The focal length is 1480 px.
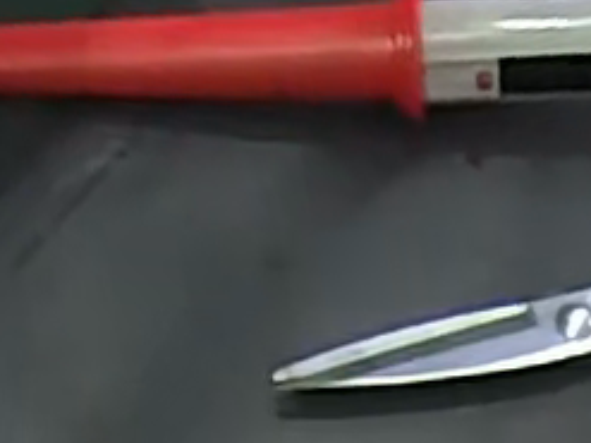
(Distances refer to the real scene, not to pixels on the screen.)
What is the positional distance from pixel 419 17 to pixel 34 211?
12.9cm

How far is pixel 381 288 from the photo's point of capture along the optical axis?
1.387 ft

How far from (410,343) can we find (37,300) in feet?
0.350

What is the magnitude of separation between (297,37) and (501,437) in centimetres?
13.9

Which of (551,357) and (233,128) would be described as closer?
(551,357)

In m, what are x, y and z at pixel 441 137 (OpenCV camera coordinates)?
(0.045, -0.026, 0.451)

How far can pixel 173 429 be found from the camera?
15.45 inches

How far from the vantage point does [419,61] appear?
443 millimetres

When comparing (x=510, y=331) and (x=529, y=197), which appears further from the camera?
(x=529, y=197)

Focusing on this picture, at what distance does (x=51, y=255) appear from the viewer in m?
0.435

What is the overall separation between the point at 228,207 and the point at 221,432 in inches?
3.32

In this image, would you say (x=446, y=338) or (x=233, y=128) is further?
(x=233, y=128)

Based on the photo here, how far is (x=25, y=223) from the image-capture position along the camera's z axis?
44.3cm

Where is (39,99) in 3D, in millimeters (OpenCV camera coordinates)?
(-78, -37, 464)

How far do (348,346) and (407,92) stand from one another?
89 millimetres

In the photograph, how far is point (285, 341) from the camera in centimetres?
40.5

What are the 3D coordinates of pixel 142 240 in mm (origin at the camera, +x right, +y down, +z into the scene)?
(-45, 6, 443)

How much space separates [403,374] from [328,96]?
101mm

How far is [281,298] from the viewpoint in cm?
42.3

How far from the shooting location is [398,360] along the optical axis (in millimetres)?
399

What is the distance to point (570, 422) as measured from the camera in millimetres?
395
